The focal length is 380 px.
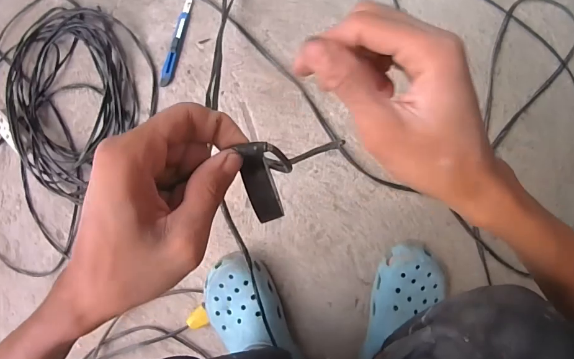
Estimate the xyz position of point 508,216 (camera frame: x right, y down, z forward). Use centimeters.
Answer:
(12.9, 1.8, 19.6)

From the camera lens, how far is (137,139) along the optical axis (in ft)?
0.568

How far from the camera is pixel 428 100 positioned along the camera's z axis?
17.7 cm

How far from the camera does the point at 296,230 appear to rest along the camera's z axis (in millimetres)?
578

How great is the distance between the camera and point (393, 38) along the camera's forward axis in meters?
0.176

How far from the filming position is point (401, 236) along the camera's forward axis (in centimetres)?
56.4

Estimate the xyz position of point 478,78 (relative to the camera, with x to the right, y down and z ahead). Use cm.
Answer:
(30.0, -16.7, 53.9)

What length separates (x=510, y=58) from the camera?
52.5 centimetres

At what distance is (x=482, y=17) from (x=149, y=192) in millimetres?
588

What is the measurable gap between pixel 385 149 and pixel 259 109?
0.403 metres

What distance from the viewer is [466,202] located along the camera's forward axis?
7.59 inches

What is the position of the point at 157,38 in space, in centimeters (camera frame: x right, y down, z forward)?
(-21.0, -23.4, 57.3)

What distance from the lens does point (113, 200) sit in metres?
0.168

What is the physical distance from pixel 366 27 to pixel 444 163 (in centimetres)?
7.9

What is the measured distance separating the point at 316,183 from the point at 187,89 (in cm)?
24.8

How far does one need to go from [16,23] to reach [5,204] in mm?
374

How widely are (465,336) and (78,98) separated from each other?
2.186 ft

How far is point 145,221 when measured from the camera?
0.176m
